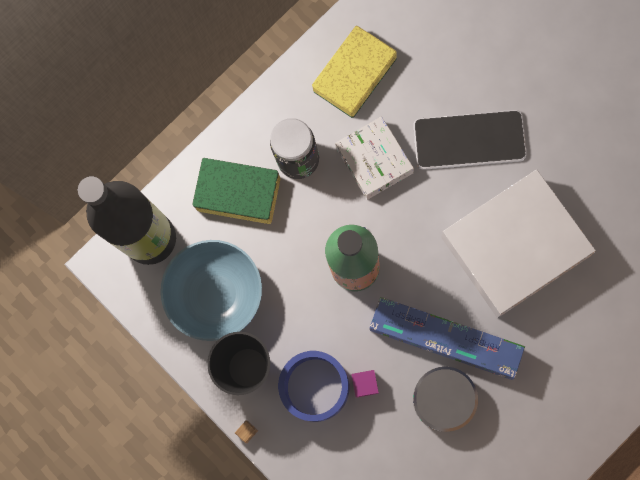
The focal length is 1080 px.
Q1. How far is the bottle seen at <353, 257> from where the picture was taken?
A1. 1.32 m

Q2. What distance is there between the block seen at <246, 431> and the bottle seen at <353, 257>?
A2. 0.30 m

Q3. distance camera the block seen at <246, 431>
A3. 1.44 m

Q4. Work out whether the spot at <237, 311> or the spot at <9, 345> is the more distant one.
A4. the spot at <9, 345>

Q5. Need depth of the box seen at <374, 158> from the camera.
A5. 1.49 m

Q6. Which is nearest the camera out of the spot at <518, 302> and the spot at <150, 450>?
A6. the spot at <518, 302>

